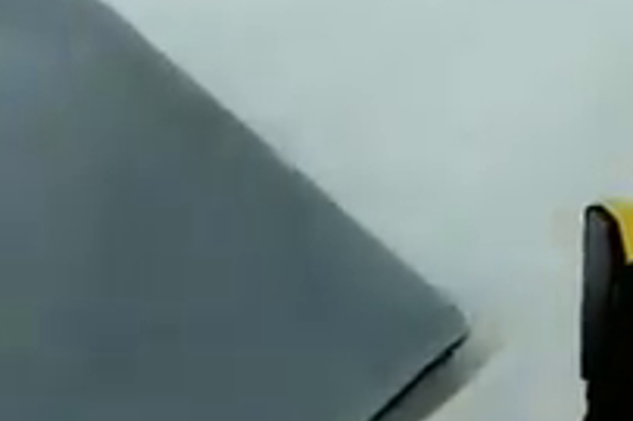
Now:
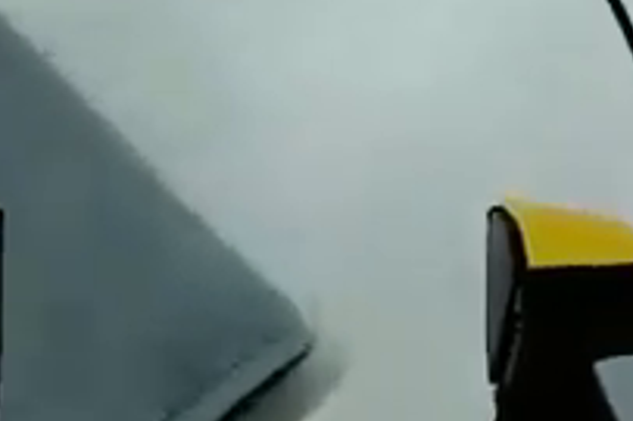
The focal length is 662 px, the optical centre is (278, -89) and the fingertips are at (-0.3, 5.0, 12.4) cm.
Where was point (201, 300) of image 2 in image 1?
[379, 305]
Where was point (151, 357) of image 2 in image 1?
[348, 346]
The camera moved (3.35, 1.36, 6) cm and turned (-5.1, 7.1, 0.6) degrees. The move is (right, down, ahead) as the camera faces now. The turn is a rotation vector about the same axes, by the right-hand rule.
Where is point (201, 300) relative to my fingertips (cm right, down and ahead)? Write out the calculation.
Match in image 1: (379, 305)
Lens distortion: too large to triangulate
Depth ≈ 15.7 cm
Right of the camera ≈ -2.1 cm
Down from the camera ≈ 10.6 cm
From the fingertips = (right, down, depth) - fingertips = (-2.1, 10.6, 15.7) - (-0.3, 5.0, 12.4) = (-1.8, 5.6, 3.3) cm
If I closed now, would that point be between the fingertips? no
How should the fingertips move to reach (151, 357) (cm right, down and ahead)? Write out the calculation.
Match in image 1: (348, 346)
Lens distortion: too large to triangulate
Depth ≈ 14.2 cm
Right of the camera ≈ -3.3 cm
Down from the camera ≈ 11.7 cm
From the fingertips = (right, down, depth) - fingertips = (-3.3, 11.7, 14.2) - (-0.3, 5.0, 12.4) = (-3.0, 6.7, 1.8) cm
If I closed now, would that point be between the fingertips? no
